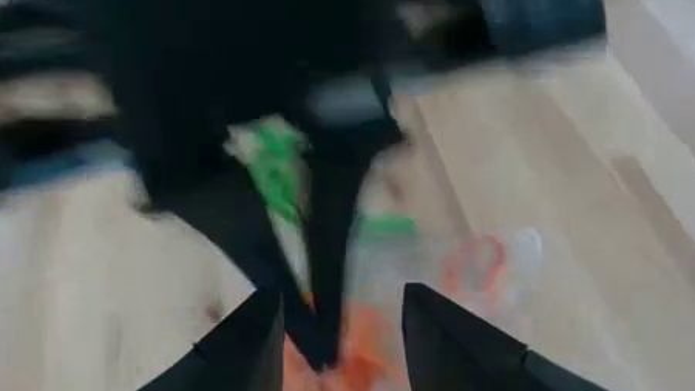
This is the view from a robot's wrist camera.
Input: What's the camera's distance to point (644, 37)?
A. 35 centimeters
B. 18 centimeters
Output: A
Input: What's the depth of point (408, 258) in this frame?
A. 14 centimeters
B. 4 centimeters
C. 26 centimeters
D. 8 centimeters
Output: C
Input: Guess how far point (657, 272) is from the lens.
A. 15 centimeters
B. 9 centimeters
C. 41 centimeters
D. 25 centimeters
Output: D
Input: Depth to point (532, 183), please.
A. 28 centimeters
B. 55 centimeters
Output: A
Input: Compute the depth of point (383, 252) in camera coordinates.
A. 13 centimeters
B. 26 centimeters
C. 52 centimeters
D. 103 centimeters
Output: B
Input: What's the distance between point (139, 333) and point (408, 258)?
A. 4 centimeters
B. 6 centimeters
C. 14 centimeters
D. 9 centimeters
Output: C
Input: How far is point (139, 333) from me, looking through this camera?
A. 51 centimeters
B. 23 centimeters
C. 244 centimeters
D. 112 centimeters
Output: B
